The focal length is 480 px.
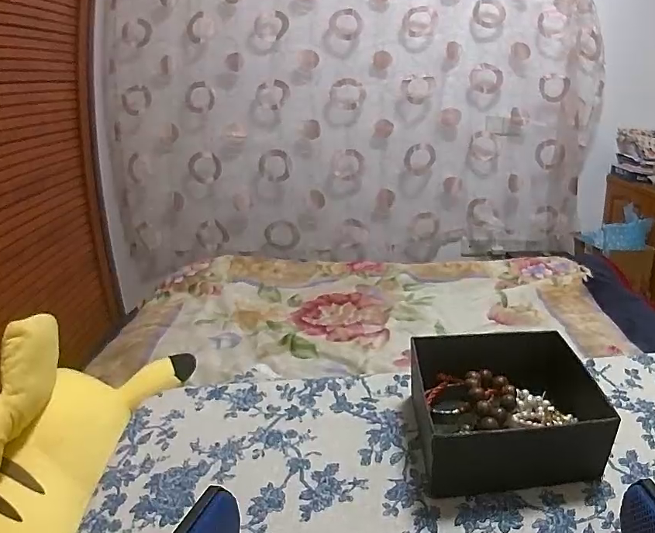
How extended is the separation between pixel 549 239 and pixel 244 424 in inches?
84.38

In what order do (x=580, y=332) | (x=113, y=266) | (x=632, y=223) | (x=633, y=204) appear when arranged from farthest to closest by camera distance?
(x=633, y=204)
(x=632, y=223)
(x=113, y=266)
(x=580, y=332)

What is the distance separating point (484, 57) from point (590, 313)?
1.35 meters

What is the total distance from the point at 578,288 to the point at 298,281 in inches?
32.91

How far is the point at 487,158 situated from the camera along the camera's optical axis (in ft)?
6.84

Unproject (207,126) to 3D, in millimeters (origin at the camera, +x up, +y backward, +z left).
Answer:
(639, -2066, 560)

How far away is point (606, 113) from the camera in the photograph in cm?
199.5

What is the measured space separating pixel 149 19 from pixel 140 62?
0.21 meters

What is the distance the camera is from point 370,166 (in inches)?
83.54

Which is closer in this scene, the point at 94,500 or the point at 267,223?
the point at 94,500

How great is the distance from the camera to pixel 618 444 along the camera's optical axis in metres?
0.30

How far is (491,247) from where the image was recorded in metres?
2.21

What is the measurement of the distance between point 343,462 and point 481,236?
203.1 cm

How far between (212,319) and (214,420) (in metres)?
0.83

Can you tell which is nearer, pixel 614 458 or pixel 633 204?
pixel 614 458

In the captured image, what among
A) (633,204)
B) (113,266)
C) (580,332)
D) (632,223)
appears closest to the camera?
(580,332)

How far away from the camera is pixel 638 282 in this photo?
1713 millimetres

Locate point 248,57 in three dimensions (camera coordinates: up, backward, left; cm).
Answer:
(93.1, -197.7, 38.6)

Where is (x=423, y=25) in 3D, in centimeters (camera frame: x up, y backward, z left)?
(109.3, -191.7, -36.4)

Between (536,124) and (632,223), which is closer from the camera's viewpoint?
(632,223)

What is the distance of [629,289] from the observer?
1231 millimetres

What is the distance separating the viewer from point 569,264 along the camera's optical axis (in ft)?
4.71

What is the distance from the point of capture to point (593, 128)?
1.99 metres
